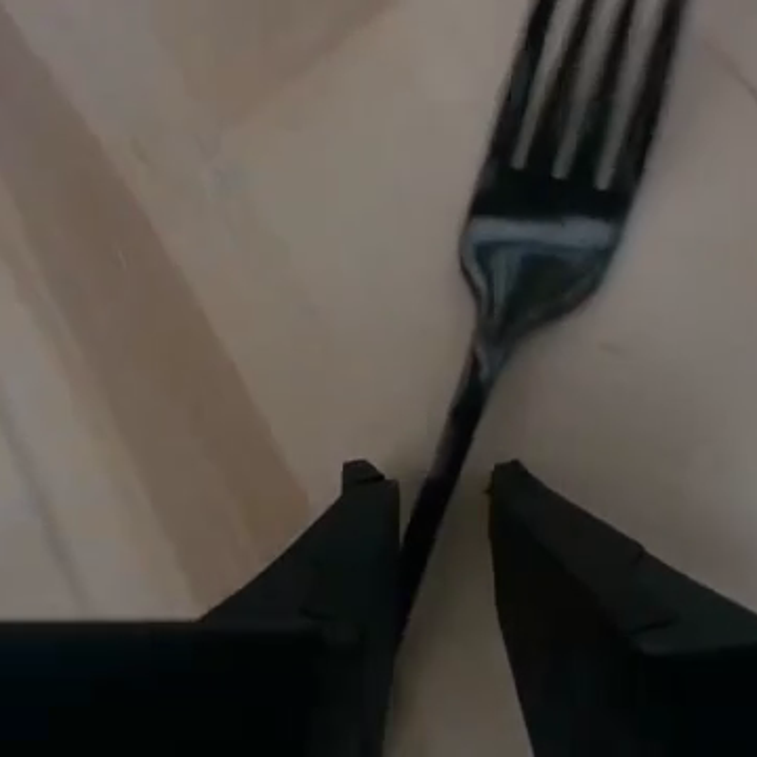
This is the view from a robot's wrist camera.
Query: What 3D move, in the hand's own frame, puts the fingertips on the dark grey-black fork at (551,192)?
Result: Right 1.3 centimetres, up 4.8 centimetres and forward 0.8 centimetres.
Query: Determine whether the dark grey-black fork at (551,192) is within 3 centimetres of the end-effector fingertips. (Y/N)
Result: N.
